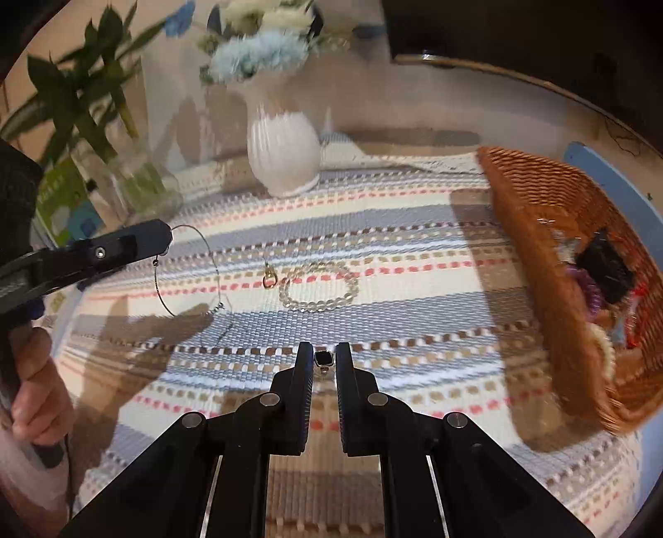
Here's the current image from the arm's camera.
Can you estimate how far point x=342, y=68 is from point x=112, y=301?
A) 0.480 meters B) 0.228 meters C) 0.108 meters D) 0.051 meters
A) 0.480 meters
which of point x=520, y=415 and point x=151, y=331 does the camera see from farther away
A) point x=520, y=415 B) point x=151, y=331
B) point x=151, y=331
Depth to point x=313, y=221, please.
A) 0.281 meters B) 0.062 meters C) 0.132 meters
A) 0.281 meters
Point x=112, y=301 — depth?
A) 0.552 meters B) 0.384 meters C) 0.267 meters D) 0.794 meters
C) 0.267 meters
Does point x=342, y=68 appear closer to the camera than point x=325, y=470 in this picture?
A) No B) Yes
A) No
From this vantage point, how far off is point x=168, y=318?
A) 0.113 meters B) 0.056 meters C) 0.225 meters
C) 0.225 meters
